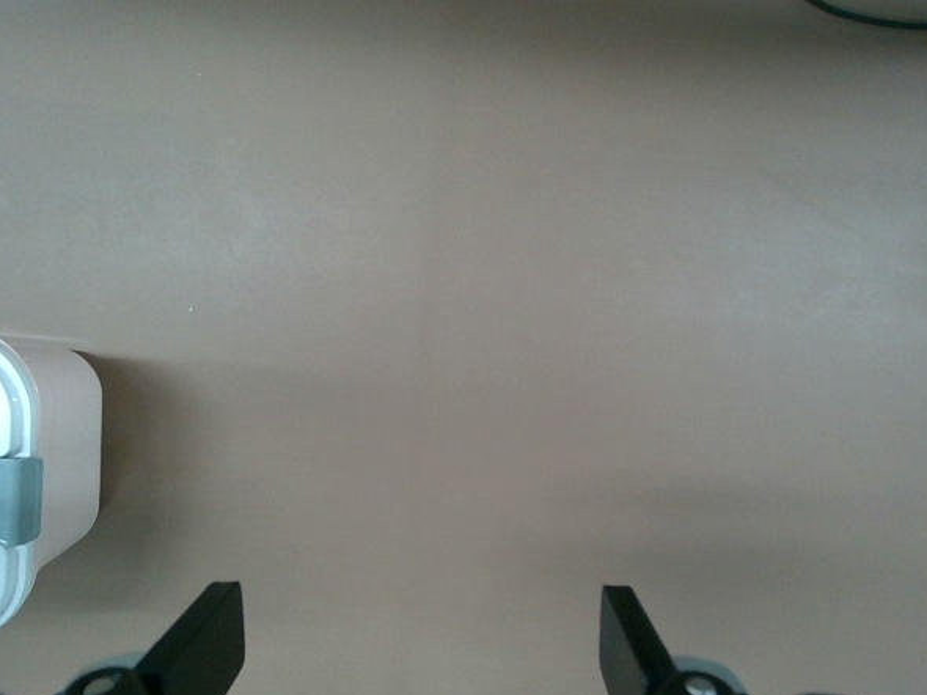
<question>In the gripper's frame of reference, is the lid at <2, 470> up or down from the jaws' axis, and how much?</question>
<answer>down 3.9 cm</answer>
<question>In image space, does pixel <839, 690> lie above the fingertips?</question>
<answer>no</answer>
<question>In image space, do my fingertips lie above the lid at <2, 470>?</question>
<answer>no</answer>
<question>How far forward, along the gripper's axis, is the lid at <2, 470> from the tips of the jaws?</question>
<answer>27.9 cm</answer>
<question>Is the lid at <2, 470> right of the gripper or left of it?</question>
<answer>left</answer>
